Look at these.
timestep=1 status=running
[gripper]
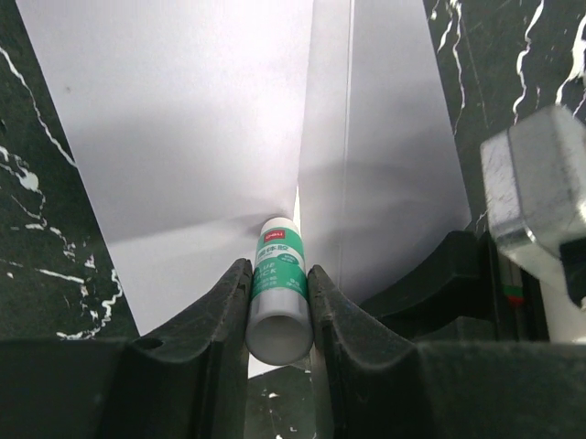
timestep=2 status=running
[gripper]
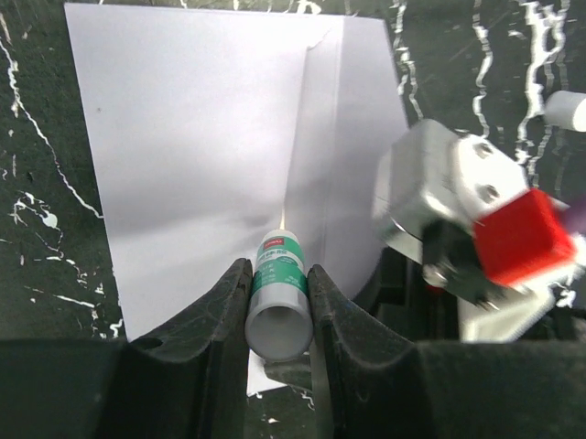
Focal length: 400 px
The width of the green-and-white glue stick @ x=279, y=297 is 0.6 inches.
